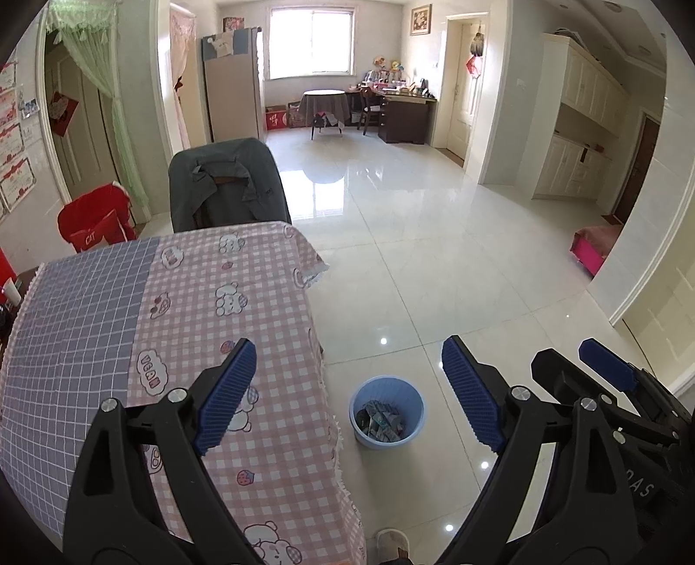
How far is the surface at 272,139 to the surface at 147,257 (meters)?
3.703 m

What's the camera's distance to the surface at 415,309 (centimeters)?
136.5 cm

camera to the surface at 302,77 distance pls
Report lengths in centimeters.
385.8 cm

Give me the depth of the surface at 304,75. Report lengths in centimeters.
382.2 cm

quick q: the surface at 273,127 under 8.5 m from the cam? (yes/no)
yes

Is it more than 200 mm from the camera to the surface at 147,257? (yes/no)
yes

